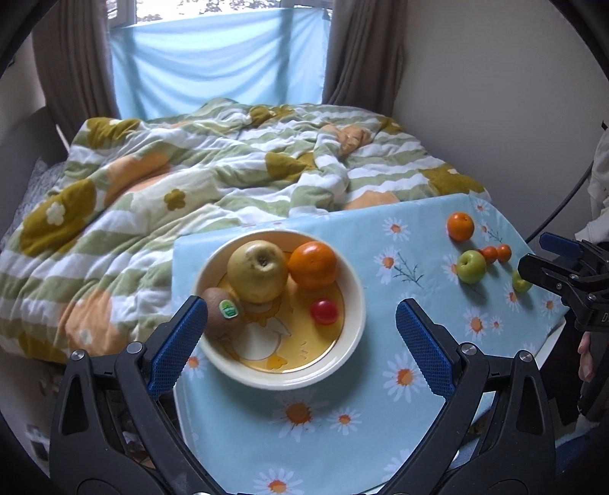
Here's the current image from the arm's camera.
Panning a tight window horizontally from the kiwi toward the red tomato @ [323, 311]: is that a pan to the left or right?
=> right
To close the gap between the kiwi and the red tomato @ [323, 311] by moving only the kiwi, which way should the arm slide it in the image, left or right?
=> right
